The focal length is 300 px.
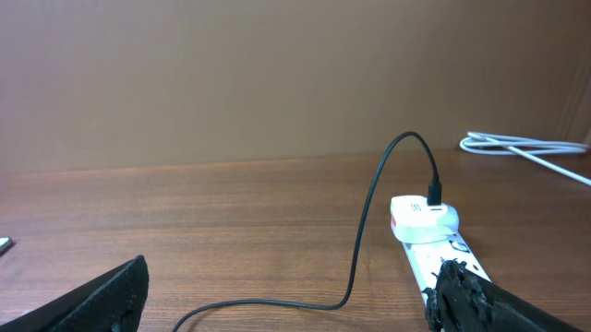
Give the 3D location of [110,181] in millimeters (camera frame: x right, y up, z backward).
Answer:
(-372, -33, -608)

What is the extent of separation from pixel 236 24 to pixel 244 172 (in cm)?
27.3

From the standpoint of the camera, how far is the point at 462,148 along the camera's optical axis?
0.597 metres

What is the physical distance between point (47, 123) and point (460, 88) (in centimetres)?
84.4

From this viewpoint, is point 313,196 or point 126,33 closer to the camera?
point 313,196

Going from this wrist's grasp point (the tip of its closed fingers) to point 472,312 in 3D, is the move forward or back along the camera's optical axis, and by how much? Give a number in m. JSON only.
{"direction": "back", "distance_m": 0.018}

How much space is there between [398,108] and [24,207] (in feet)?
2.368

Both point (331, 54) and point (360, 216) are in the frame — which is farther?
point (331, 54)

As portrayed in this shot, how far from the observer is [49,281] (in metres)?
0.358

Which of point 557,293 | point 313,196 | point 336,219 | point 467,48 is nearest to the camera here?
point 557,293

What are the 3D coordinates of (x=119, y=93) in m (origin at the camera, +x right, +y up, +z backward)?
(-0.346, 0.143, -0.595)

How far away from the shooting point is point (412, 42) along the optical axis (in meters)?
0.532

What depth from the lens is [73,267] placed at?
37.7cm

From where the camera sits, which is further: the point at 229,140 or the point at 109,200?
the point at 229,140

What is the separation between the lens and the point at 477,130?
1.961ft

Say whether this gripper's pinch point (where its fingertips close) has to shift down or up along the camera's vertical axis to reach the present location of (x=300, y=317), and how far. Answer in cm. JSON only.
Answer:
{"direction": "down", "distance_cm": 11.2}

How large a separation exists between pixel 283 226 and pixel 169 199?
22.5 cm

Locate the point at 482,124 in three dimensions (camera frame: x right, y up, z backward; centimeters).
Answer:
(37.7, 8.2, -59.1)

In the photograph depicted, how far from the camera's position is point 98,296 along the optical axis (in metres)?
0.071

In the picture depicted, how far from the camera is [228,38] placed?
541 millimetres

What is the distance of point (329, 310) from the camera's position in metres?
0.292

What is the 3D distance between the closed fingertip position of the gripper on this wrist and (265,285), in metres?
0.254

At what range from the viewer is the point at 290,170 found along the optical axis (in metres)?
0.588

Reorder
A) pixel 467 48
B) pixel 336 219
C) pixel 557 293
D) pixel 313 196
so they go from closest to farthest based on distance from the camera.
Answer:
pixel 557 293, pixel 336 219, pixel 313 196, pixel 467 48

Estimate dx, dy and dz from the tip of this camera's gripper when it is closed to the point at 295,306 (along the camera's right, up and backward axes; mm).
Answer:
(3, -107, -204)

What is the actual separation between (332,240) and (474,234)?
176mm

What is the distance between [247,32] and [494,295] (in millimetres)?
552
